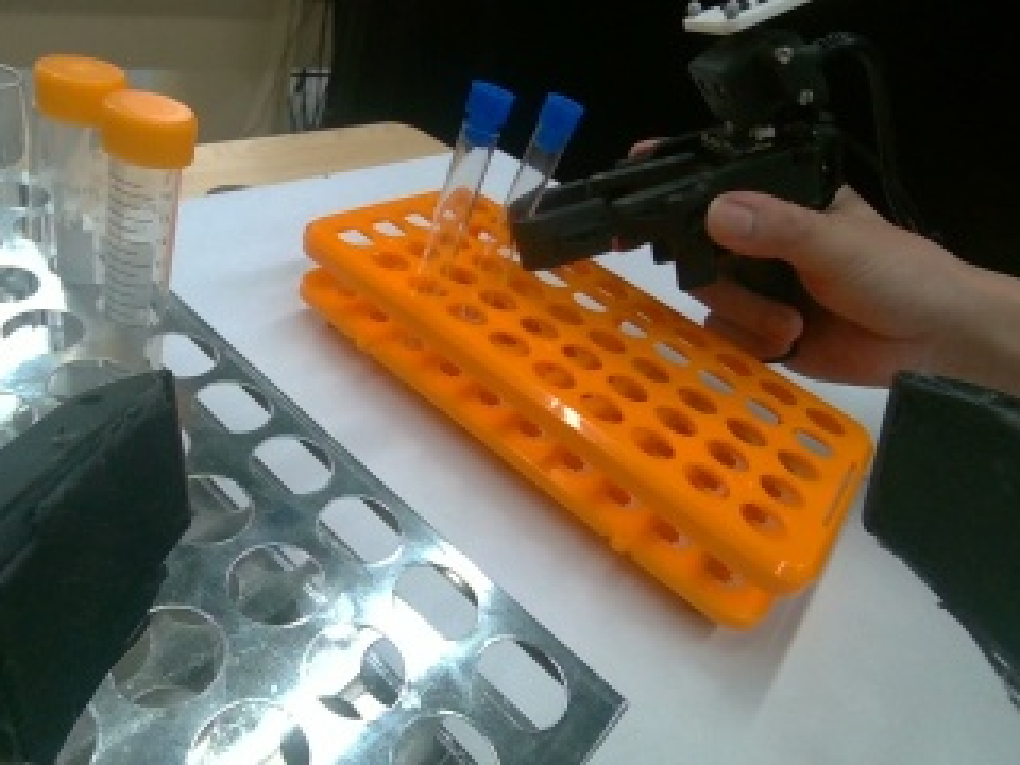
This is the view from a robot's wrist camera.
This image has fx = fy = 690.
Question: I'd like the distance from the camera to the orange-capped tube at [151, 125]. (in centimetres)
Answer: 15.4 cm.

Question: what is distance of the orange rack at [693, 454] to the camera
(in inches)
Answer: 9.9 in.

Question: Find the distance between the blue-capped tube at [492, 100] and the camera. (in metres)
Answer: 0.250 m.

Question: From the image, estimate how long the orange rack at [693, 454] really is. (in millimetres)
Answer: 240 mm.

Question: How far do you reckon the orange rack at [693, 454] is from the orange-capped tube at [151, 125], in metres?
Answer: 0.201 m.

